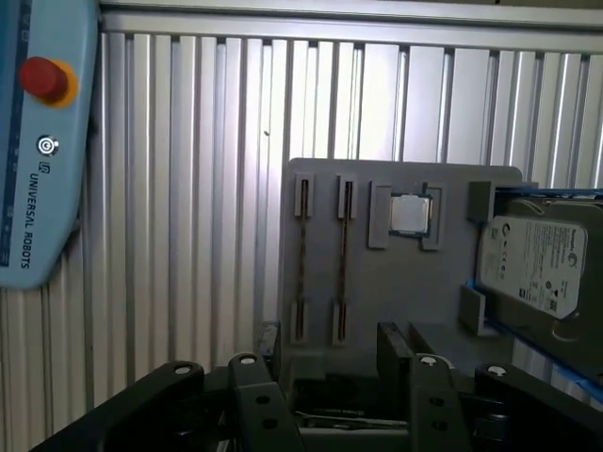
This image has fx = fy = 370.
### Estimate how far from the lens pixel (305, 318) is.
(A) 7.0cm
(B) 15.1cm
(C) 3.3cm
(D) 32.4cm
(D)

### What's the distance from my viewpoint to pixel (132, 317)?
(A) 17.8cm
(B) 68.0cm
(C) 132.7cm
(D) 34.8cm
(D)

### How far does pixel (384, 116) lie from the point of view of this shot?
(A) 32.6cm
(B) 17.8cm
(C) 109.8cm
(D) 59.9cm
(A)

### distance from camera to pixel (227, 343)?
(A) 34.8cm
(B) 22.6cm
(A)

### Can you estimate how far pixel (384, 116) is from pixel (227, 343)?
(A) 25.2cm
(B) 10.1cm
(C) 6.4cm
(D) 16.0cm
(A)

